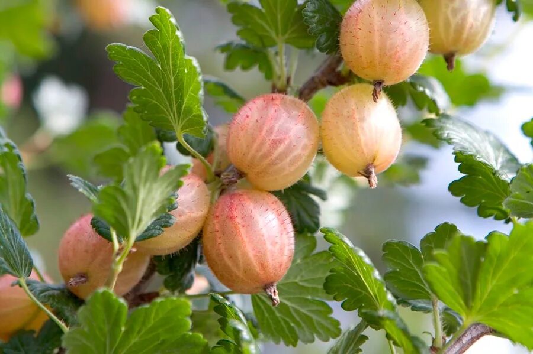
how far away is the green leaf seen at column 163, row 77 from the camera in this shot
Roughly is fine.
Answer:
about 8 inches
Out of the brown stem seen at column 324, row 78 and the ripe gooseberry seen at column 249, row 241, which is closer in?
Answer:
the ripe gooseberry
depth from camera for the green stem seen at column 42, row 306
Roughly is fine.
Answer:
about 8 inches
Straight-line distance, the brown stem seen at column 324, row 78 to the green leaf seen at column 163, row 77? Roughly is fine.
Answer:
about 2 inches
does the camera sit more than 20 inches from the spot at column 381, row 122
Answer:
no
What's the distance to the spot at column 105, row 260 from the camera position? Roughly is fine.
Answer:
about 8 inches
